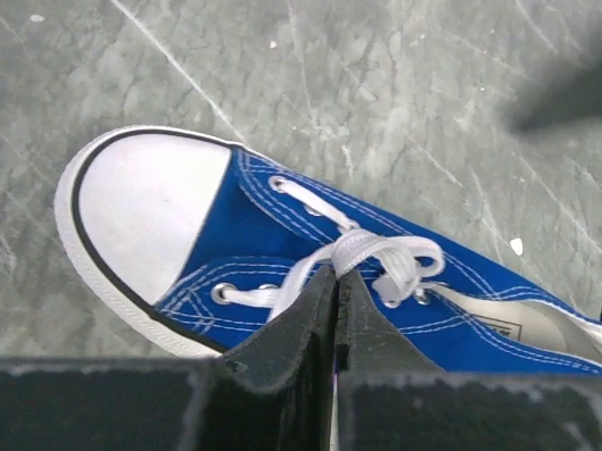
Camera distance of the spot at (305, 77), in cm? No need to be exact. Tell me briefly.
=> The camera sees the spot at (305, 77) at a depth of 27 cm.
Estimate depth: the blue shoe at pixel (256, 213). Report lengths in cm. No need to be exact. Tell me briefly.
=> The camera sees the blue shoe at pixel (256, 213) at a depth of 20 cm.
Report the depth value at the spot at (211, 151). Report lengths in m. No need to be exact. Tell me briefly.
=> The depth of the spot at (211, 151) is 0.20 m.
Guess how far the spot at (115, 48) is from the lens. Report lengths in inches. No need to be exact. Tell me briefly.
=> Along the camera's viewing axis, the spot at (115, 48) is 10 in out.
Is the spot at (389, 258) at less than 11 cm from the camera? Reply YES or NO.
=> NO
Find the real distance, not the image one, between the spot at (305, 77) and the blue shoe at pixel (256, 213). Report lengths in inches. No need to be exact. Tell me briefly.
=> The distance from the spot at (305, 77) to the blue shoe at pixel (256, 213) is 4 in.
